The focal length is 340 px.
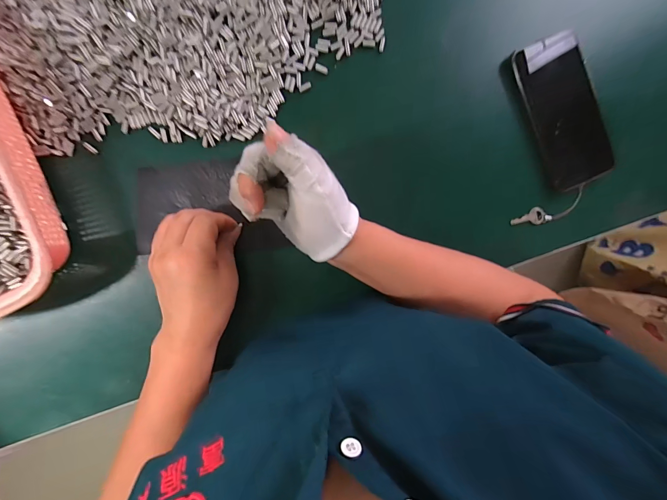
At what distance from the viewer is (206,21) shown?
33.1cm

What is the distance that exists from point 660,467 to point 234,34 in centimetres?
44.1

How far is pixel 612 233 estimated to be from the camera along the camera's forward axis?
1.024 m

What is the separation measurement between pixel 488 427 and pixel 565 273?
1132 millimetres

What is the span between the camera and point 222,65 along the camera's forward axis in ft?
1.110

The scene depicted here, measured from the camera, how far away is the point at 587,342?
229 mm

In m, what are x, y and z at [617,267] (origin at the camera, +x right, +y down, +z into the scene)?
(0.844, 0.052, 0.997)

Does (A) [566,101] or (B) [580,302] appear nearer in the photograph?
(A) [566,101]

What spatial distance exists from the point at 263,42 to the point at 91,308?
0.325m

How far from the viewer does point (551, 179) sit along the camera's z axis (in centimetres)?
36.6

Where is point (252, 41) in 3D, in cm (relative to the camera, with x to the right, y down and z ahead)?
(-8.2, -21.1, 33.8)

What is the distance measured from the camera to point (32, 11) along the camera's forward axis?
30.4 cm

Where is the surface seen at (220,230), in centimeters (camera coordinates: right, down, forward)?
(-10.8, -1.8, 32.0)

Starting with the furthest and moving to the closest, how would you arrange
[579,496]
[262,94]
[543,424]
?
[262,94], [543,424], [579,496]

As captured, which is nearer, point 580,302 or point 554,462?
point 554,462

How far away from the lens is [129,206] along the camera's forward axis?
0.359m

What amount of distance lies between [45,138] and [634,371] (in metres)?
0.517

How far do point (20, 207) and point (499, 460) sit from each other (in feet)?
1.223

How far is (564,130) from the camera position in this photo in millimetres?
357

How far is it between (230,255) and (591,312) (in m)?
1.009

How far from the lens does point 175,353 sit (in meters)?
0.296

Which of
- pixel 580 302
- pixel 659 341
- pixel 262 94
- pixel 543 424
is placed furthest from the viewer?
pixel 580 302

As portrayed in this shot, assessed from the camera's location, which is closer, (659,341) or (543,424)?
(543,424)
